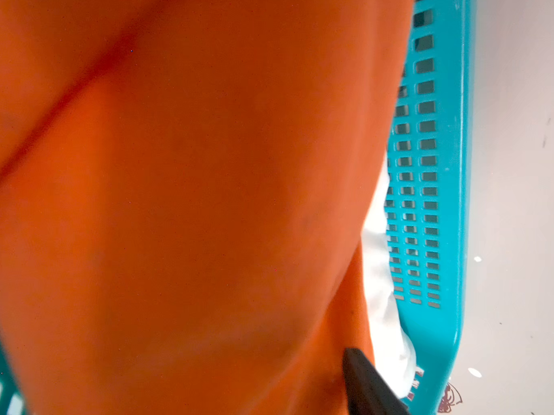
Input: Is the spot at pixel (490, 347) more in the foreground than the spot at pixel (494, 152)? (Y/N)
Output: N
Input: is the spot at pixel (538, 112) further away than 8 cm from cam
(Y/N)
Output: Y
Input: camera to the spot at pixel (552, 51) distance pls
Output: around 12.8 cm
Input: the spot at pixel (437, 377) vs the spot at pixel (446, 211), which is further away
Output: the spot at pixel (437, 377)
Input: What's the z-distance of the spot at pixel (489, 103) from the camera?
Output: around 15.2 cm
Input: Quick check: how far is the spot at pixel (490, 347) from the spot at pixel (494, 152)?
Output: around 17.4 cm
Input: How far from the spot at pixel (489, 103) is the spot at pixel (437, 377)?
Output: around 19.9 cm
